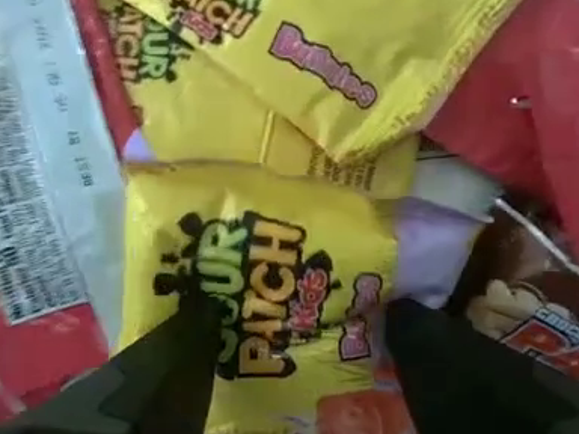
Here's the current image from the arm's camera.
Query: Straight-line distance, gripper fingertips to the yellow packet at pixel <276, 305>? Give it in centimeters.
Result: Around 1.2 cm to the yellow packet at pixel <276, 305>.
